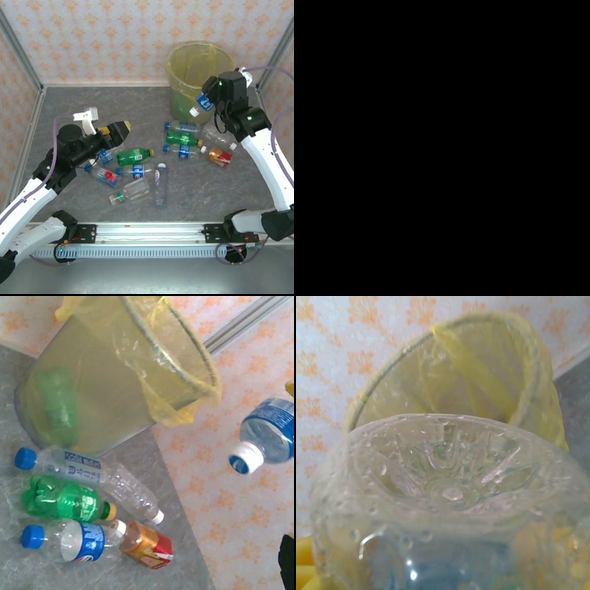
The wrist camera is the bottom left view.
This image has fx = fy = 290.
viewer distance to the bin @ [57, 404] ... 46 cm
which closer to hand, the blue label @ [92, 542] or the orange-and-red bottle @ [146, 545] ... the blue label
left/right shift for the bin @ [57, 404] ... left 12 cm
